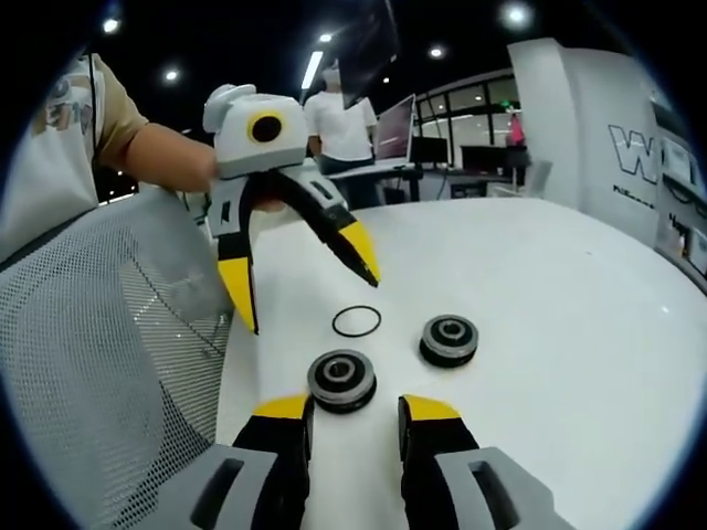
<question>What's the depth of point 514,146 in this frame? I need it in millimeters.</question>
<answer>about 1610 mm</answer>
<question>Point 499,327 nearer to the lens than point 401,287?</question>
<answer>yes</answer>
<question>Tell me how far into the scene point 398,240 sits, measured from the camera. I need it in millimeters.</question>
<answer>about 382 mm</answer>
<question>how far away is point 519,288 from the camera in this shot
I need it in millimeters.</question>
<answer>about 220 mm</answer>
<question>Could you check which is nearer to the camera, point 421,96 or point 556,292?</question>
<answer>point 556,292</answer>
